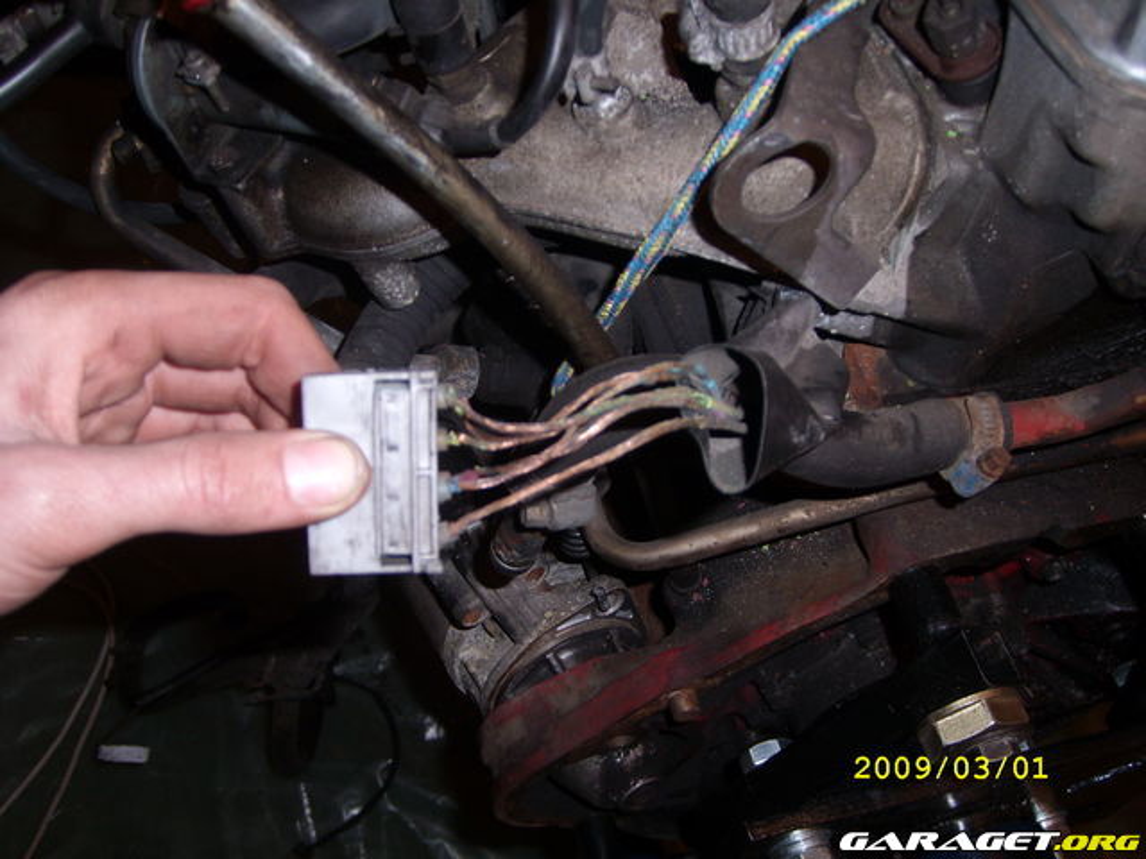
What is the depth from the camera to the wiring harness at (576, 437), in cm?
28.5
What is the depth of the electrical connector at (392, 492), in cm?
26.7
